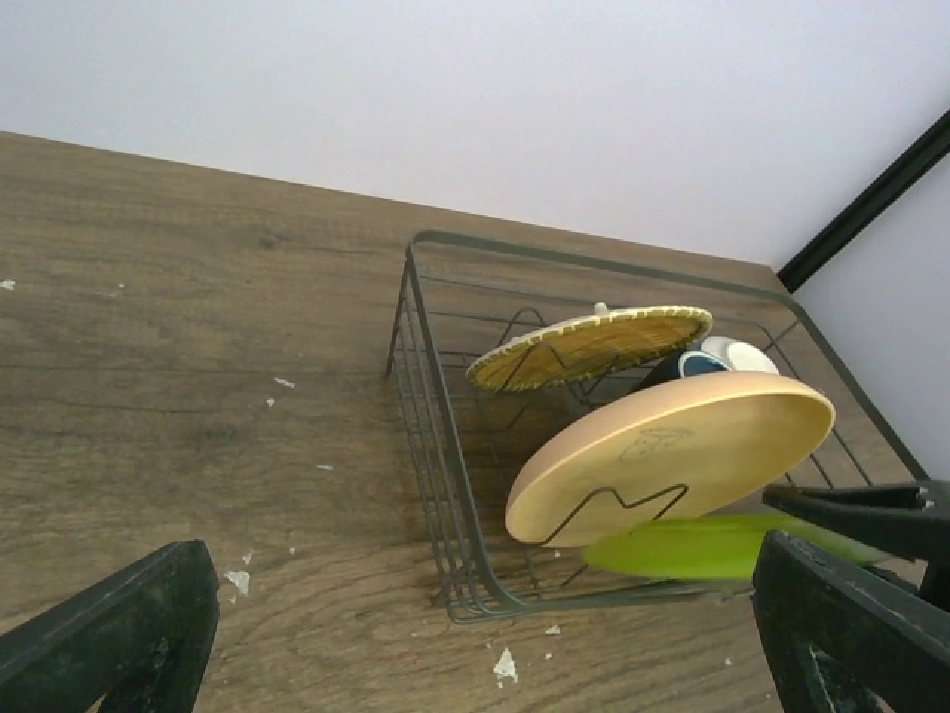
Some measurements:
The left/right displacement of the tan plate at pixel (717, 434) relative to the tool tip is 5.8 in to the right.
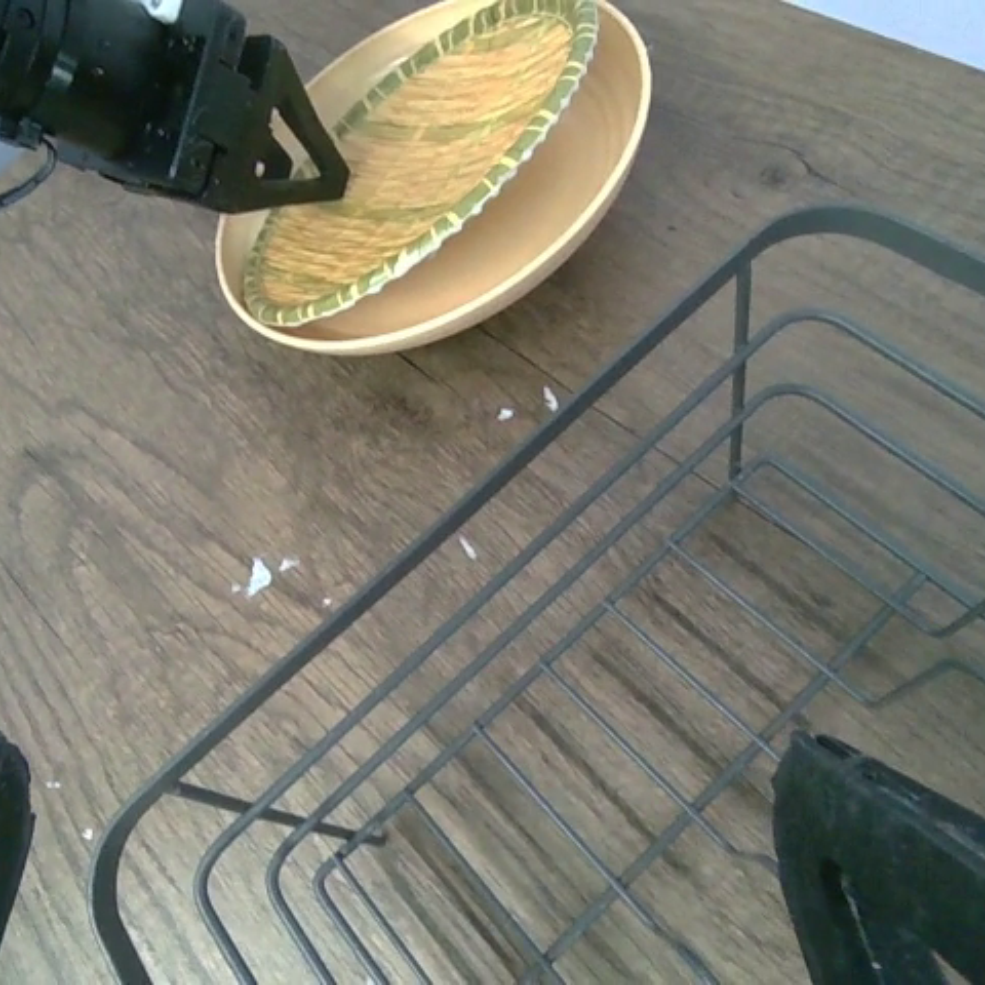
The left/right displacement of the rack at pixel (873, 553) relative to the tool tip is 6.4 in to the right.
